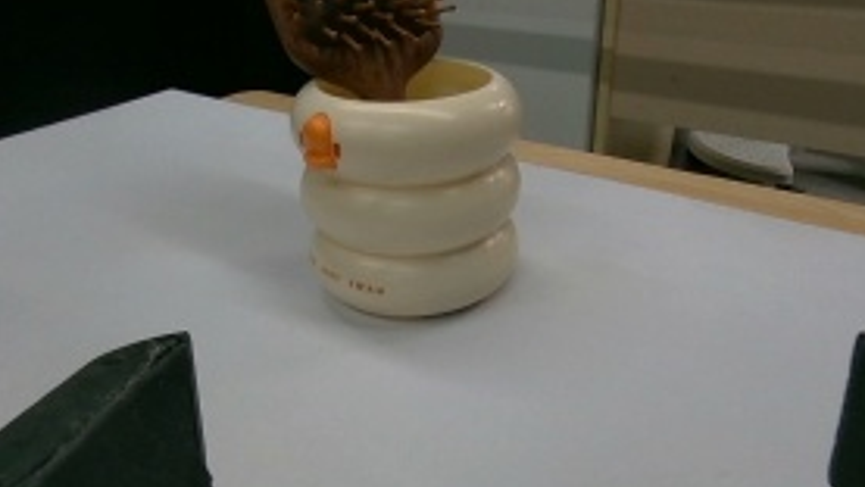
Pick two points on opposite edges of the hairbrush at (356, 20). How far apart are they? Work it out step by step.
True span ≈ 7.3 cm
Opposite edges: (273, 20), (438, 20)
Span in the image = 438 - 273 = 165 px
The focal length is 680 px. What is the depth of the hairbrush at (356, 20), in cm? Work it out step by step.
Distance from the camera = focal length * true span / span in the image = 680 * 7.3 / 165 = 30.1 cm
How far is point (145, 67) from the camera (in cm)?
108.2
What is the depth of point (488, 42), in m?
1.564
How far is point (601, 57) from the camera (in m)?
1.456
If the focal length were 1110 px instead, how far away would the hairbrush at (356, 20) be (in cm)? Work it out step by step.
Distance from the camera = focal length * true span / span in the image = 1110 * 7.3 / 165 = 49.1 cm
